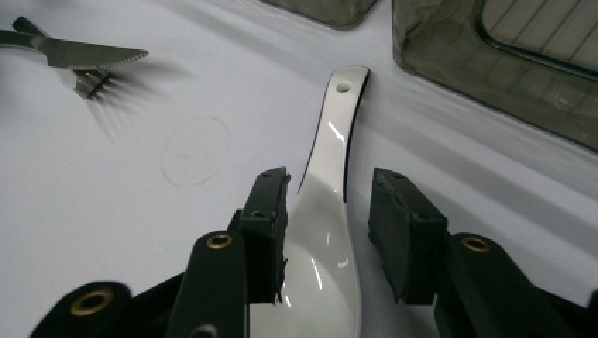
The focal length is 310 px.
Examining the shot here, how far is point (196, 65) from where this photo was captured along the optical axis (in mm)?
178

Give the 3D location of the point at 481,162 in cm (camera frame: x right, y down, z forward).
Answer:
(6.6, -0.2, 10.9)

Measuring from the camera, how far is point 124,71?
0.196m

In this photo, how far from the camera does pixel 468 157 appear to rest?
111 millimetres

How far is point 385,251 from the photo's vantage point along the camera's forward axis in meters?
0.083

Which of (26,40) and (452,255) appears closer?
(452,255)

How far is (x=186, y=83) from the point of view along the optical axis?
174 mm

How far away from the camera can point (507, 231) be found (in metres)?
0.098

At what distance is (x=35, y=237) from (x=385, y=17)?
0.697ft

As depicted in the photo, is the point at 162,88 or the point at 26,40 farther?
the point at 26,40

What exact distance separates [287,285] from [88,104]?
0.182 m

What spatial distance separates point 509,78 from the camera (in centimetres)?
9.9

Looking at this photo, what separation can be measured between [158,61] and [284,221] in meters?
0.157

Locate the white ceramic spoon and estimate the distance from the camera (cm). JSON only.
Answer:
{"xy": [332, 204], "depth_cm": 11.1}

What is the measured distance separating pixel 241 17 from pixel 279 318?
167mm

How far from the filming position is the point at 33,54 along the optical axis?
0.241 metres

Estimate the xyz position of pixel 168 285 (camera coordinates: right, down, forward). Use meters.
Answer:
(-0.027, 0.024, 0.064)
